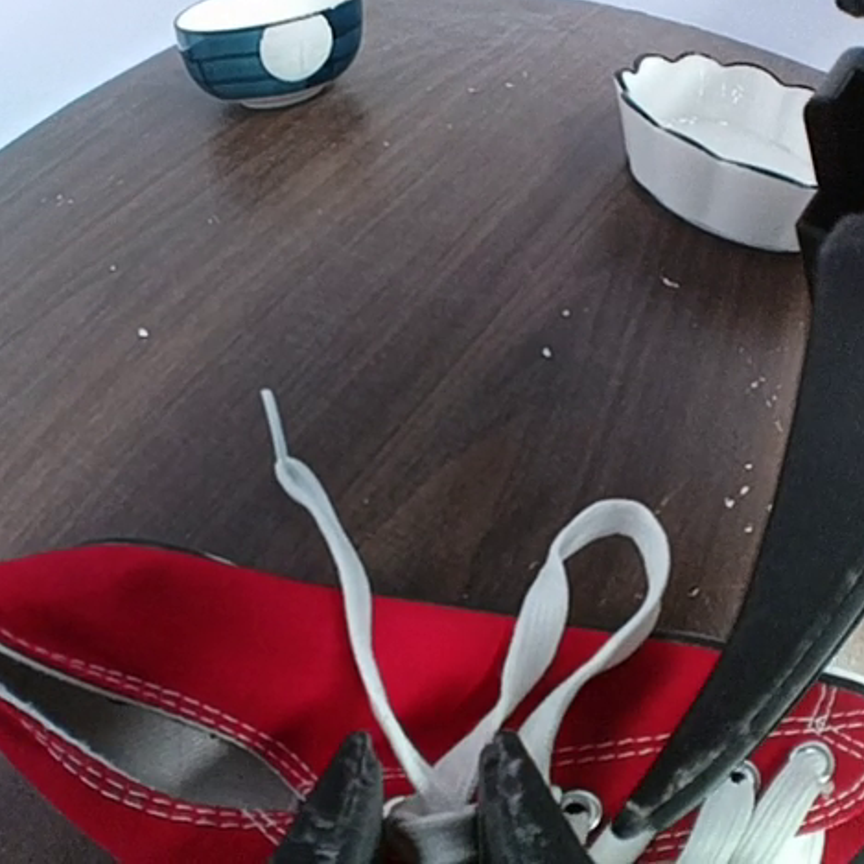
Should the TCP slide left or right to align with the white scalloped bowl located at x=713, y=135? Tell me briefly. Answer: Going by the photo, right.
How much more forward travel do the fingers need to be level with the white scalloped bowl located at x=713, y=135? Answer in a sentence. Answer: I'd say 260 mm.
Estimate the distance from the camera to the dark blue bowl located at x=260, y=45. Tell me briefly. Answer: Roughly 272 mm from the viewpoint.
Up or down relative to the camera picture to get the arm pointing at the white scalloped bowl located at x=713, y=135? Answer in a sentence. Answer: Go up to aim at the white scalloped bowl located at x=713, y=135.
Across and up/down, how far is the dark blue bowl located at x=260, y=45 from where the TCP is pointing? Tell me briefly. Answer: 88 mm to the left and 163 mm up.
